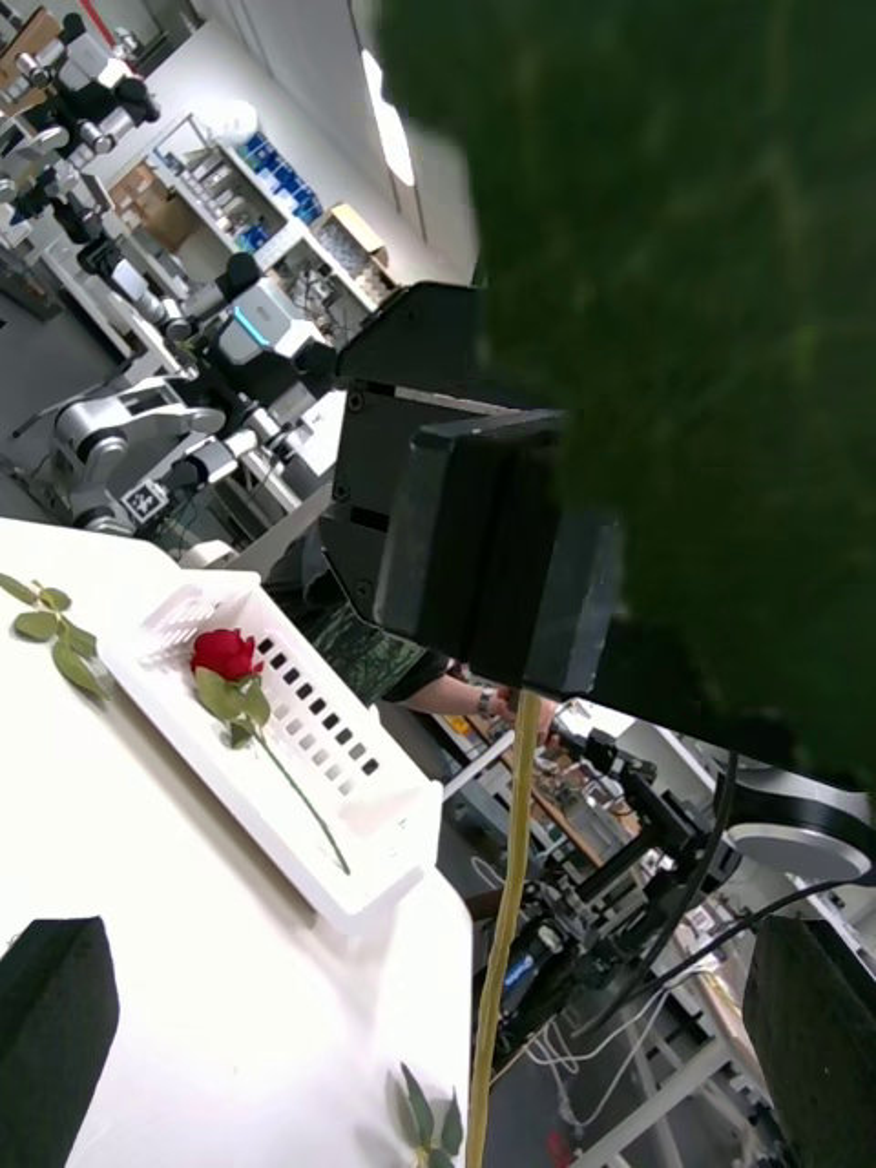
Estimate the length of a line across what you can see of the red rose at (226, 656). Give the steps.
Actual size ≈ 6.5 cm
Opposite edges: (192, 656), (252, 656)
Size in pixels = 252 - 192 = 60 px
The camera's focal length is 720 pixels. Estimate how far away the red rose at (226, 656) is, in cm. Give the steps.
Depth = focal length * actual size / size in pixels = 720 * 6.5 / 60 = 78.0 cm
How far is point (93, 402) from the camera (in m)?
1.955
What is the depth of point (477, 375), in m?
0.123
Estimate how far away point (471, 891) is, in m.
3.668
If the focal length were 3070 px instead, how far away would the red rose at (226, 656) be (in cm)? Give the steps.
Depth = focal length * actual size / size in pixels = 3070 * 6.5 / 60 = 332.6 cm
